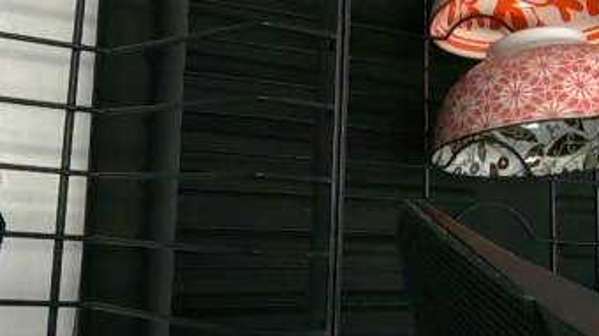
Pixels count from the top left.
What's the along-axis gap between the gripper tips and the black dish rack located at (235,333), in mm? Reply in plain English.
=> Depth-wise, along the approach, the black dish rack located at (235,333) lies in front of the fingers by 61mm.
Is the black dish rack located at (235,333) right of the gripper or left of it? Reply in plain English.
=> To line up with the black dish rack located at (235,333), the gripper must shift right.
